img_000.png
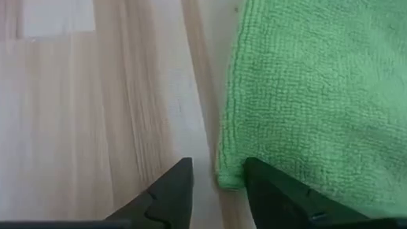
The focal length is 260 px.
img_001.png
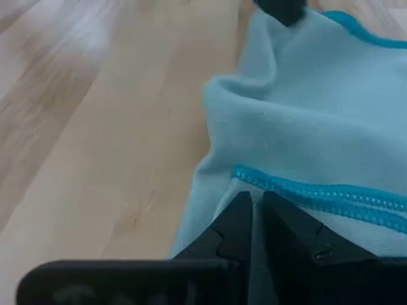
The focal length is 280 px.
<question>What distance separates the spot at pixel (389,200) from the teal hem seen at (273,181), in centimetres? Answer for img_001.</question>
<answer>4.7</answer>
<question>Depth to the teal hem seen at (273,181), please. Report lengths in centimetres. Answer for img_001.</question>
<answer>11.3</answer>
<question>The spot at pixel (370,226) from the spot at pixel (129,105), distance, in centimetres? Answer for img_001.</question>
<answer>12.9</answer>
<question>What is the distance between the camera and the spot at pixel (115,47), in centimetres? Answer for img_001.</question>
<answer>19.4</answer>
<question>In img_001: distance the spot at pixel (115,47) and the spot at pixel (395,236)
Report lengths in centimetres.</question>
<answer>19.3</answer>
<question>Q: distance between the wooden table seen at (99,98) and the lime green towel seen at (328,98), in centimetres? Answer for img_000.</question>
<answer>9.6</answer>
